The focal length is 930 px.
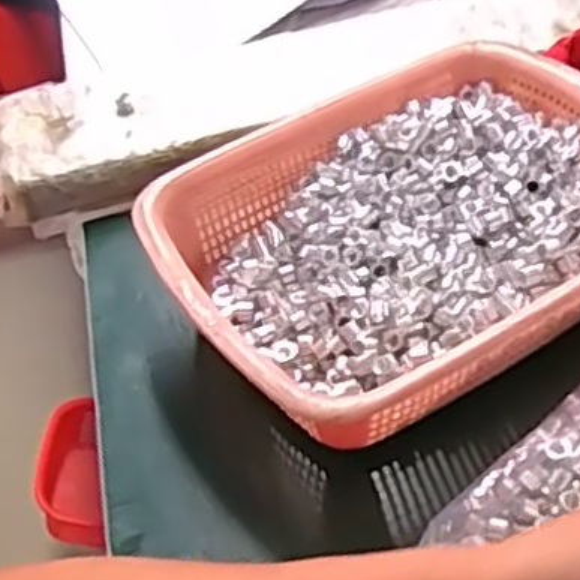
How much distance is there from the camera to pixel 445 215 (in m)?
0.568

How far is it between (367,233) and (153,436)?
17.3 cm

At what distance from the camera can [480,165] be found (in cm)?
57.8

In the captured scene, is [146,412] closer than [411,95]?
Yes

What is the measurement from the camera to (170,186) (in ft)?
1.815

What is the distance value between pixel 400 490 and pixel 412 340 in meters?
0.082

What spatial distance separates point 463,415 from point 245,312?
14.1cm

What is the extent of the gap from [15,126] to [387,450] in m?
0.356

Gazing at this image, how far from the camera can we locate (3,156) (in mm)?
644

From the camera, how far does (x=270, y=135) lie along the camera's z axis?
0.578m

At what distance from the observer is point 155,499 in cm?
49.9

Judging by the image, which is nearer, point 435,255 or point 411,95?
point 435,255

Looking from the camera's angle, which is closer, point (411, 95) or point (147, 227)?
point (147, 227)

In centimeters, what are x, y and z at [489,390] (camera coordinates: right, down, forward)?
(11.1, 5.6, 51.1)

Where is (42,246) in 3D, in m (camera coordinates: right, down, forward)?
(-0.437, -0.076, 1.682)

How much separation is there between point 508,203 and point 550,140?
2.13 inches

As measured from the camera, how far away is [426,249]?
0.548m

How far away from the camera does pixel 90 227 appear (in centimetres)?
64.3

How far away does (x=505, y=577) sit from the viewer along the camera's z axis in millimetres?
329

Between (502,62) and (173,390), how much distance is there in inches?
12.07

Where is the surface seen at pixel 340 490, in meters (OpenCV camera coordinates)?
(0.028, 0.110, 0.504)
